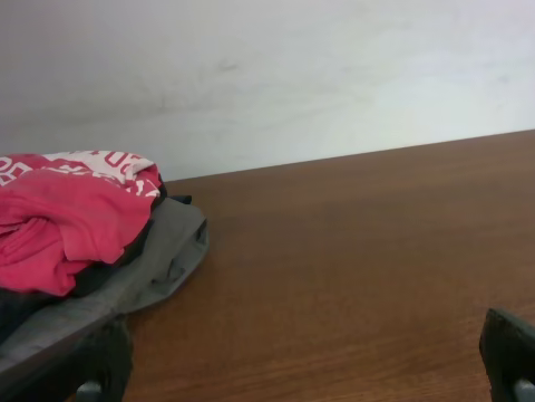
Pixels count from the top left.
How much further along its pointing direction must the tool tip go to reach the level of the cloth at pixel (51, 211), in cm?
about 19 cm

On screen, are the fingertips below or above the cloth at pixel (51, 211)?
below

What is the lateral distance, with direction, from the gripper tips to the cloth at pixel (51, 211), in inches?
8 in left

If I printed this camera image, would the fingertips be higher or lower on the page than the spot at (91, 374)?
higher

